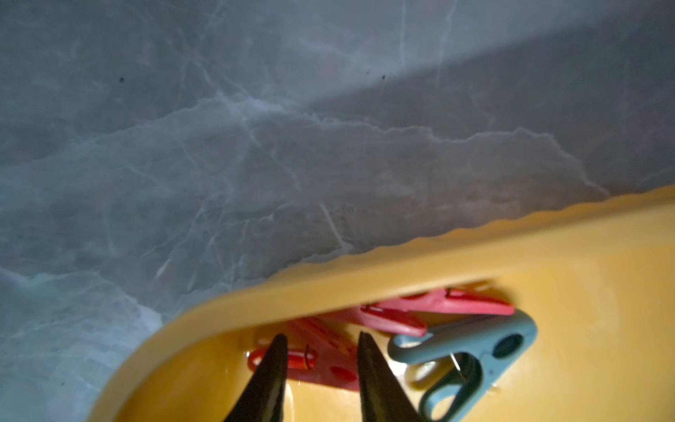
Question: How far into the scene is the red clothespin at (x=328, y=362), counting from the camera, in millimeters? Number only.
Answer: 95

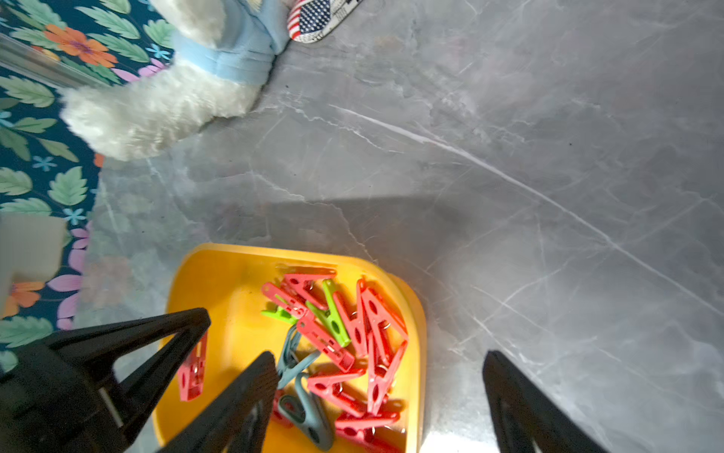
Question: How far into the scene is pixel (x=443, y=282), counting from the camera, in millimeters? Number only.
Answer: 200

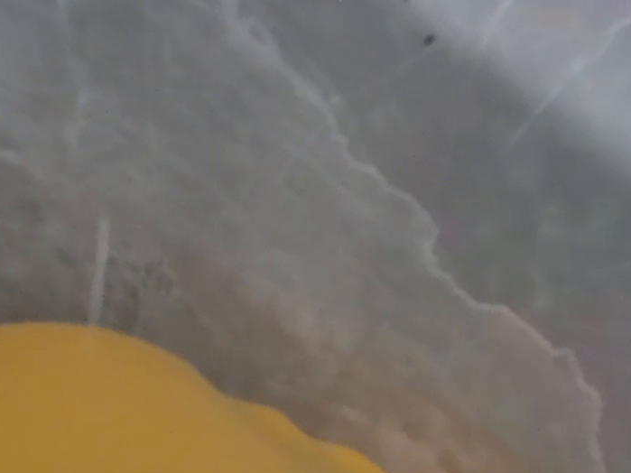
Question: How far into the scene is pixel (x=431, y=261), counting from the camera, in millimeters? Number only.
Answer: 109

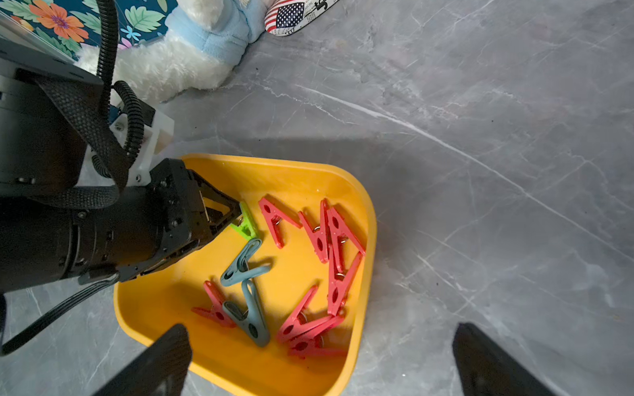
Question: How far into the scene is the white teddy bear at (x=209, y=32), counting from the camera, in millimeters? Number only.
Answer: 313

